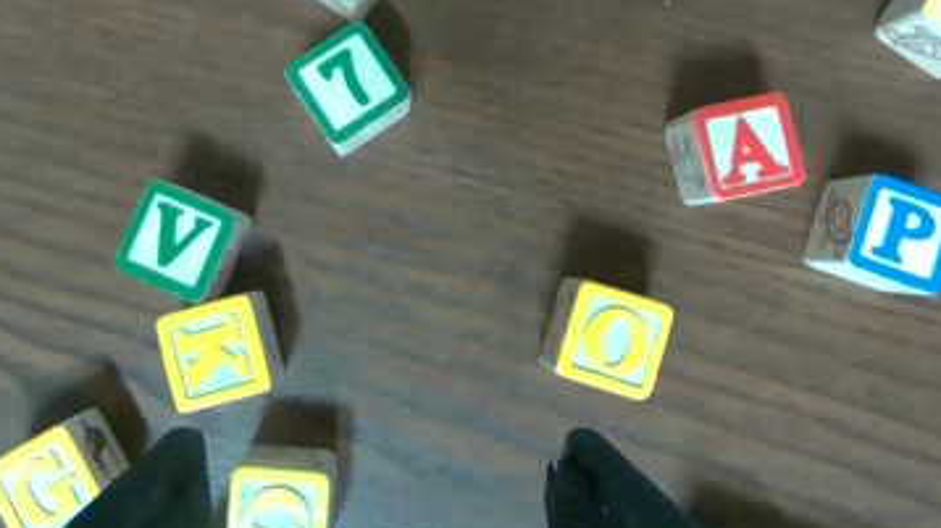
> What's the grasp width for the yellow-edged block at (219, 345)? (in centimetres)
That'd be about 3.3 centimetres.
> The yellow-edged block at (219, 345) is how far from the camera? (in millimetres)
It's about 260 millimetres away.
